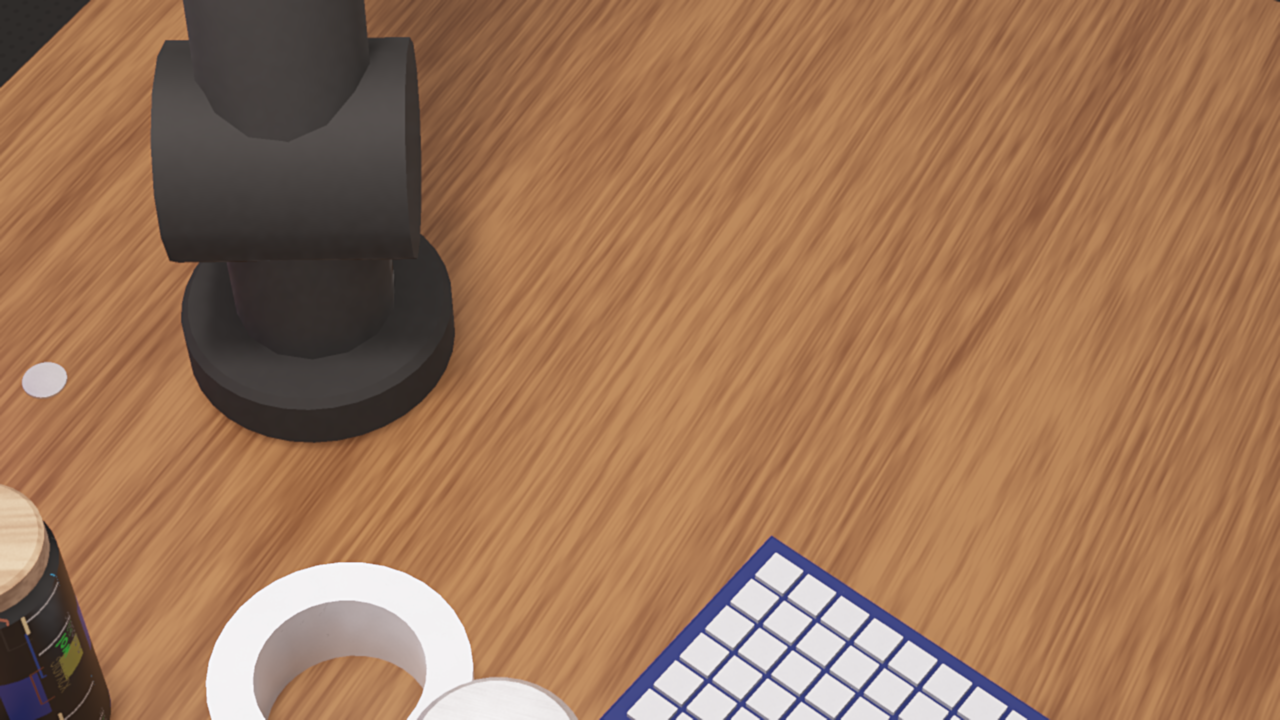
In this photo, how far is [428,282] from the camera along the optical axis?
112.8 centimetres

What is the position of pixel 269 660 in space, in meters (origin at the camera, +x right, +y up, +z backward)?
(-0.165, -0.134, -0.994)

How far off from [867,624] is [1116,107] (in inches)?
15.30

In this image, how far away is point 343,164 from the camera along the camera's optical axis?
38.97 inches

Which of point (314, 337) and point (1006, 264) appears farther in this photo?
point (1006, 264)

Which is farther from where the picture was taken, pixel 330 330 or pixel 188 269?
pixel 188 269

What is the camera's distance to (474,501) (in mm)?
1087

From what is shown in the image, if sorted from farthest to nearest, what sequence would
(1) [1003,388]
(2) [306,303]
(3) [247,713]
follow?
(1) [1003,388], (2) [306,303], (3) [247,713]

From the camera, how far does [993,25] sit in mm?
1302

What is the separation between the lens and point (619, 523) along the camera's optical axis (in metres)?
1.080

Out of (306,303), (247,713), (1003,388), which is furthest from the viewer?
(1003,388)

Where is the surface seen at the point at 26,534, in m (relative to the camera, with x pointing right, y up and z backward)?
(-0.247, -0.070, -0.895)

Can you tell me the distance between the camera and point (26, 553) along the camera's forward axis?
2.917ft

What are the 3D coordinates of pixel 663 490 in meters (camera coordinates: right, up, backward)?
(0.012, -0.064, -1.093)

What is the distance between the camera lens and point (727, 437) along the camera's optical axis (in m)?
1.113

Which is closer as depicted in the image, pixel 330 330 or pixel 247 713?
pixel 247 713

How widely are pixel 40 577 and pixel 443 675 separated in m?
0.180

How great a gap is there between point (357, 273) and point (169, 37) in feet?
0.984

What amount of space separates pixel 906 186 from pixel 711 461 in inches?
8.55

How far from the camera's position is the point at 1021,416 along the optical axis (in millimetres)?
1123

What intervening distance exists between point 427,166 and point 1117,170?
1.250 feet

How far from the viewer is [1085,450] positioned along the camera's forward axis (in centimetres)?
111.1

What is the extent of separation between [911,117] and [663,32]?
15.5cm
